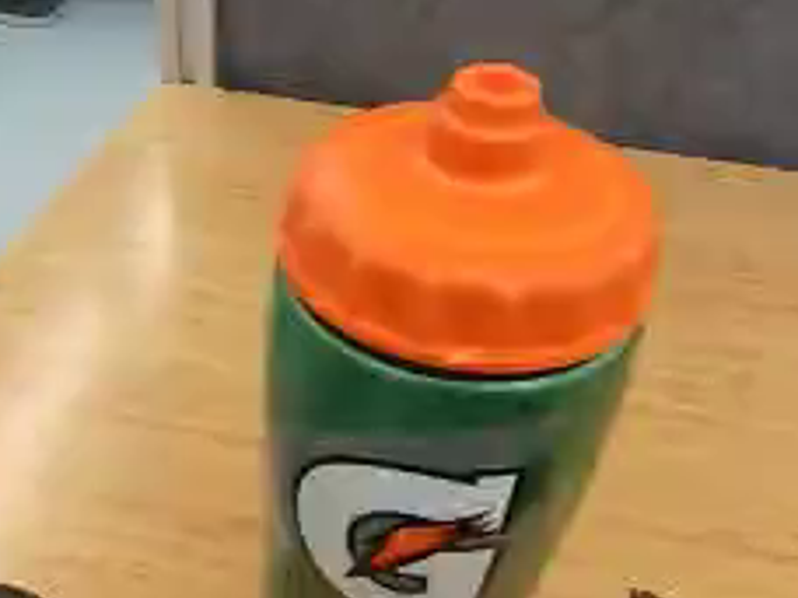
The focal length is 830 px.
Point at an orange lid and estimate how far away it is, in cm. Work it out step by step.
Pixel: (474, 239)
Edge pixels: (281, 218), (656, 218)
Span in pixels = 656 − 281 = 375 px
Actual span ≈ 6.5 cm
Distance = focal length × actual span / span in pixels = 830 × 6.5 / 375 = 14.4 cm
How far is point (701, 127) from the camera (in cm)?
60.6
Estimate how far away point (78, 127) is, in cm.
206.2
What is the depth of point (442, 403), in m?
0.14
